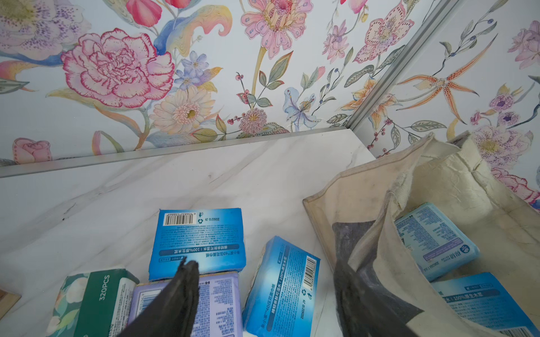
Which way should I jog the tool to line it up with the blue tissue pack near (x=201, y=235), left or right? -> left
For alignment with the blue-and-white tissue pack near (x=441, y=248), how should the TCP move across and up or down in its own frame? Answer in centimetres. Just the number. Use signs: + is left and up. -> -29.8, -17.9
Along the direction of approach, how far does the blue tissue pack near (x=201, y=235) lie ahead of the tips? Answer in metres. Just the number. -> 0.150
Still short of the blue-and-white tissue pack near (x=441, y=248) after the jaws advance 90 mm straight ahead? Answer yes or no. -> Yes.
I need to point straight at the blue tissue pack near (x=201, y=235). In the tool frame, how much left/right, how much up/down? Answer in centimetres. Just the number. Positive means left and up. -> 10.1, -13.4
